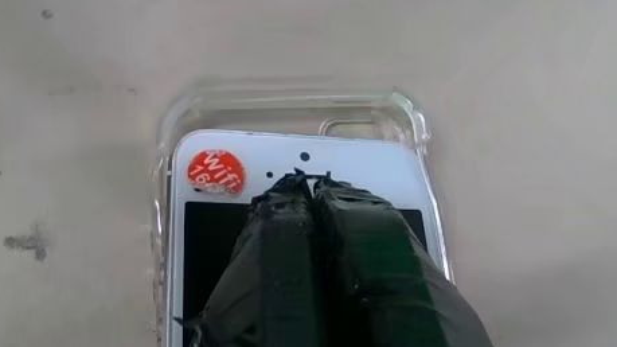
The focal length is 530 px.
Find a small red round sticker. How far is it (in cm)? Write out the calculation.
Location: (217, 171)
Opposite edges: (189, 167), (244, 175)
Size in the image = √((244 - 189)² + (175 - 167)²) = 56 px
Actual size ≈ 1.1 cm
Depth = focal length × actual size / size in the image = 530 × 1.1 / 56 = 10.4 cm
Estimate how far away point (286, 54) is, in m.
0.123
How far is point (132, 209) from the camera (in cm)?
10.7
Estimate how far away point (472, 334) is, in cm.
6.2
